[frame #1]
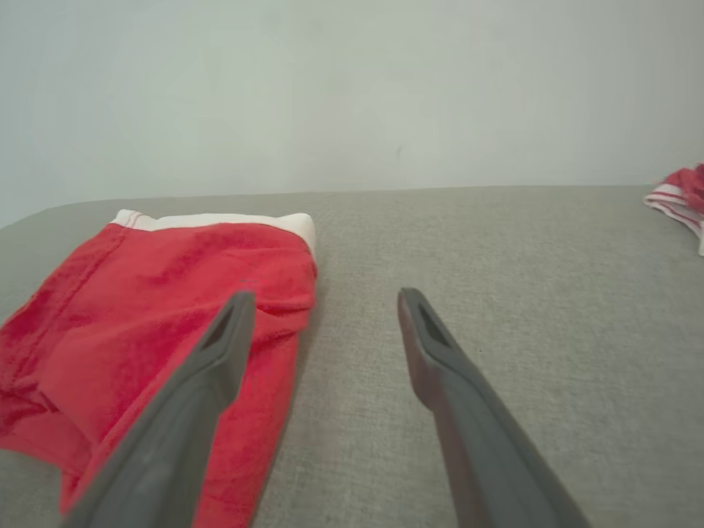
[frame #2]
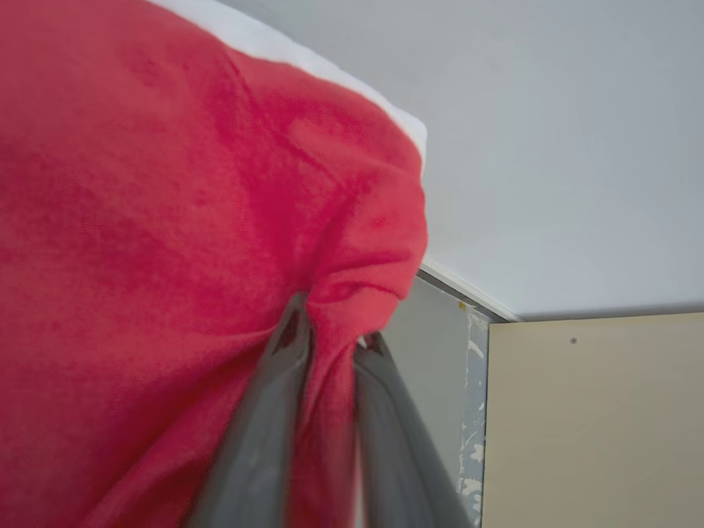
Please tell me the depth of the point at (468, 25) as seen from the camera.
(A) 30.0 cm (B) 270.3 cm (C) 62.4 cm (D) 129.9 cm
(A) 30.0 cm
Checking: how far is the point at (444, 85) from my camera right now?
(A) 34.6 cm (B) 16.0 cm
(A) 34.6 cm
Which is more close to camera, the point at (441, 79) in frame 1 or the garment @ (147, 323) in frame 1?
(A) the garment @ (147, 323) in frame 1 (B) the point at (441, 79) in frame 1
(A) the garment @ (147, 323) in frame 1
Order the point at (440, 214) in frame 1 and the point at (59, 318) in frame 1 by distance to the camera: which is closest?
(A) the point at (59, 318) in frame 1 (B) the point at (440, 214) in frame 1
(A) the point at (59, 318) in frame 1
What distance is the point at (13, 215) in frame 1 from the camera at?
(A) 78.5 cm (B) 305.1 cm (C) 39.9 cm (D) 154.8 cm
(A) 78.5 cm
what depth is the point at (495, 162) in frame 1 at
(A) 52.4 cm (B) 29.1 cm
(A) 52.4 cm
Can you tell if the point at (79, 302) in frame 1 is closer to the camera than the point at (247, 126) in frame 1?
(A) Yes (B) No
(A) Yes
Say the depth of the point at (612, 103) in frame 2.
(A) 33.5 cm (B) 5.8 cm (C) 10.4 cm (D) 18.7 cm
(A) 33.5 cm
